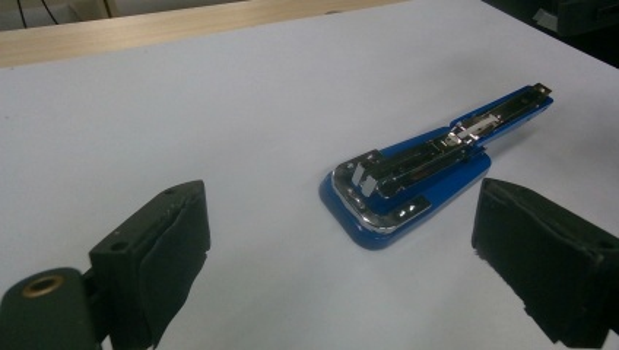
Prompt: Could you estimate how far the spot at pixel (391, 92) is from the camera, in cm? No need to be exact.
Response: 30 centimetres

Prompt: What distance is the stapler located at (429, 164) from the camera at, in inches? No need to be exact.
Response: 8 inches

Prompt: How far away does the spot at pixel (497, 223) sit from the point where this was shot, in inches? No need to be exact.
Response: 3 inches

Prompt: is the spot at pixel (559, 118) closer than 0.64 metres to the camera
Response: Yes

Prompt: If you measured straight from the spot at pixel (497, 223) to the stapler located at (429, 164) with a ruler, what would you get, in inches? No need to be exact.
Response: 5 inches

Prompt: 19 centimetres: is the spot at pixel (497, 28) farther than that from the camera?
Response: Yes

